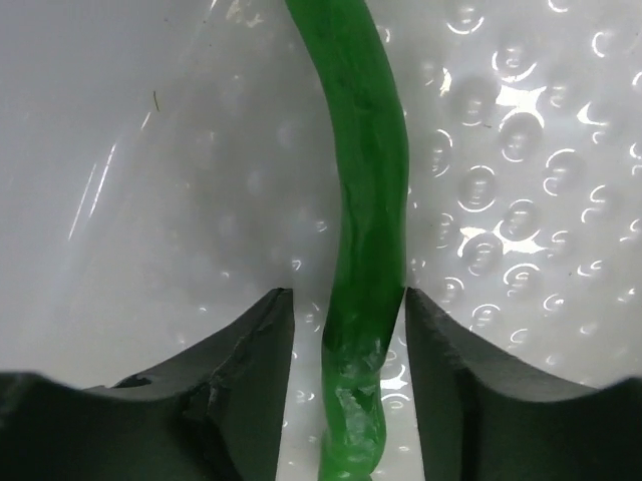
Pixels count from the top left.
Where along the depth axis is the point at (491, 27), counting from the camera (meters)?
0.115
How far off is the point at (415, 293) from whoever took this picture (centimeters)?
13.4
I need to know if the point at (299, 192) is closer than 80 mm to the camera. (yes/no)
no
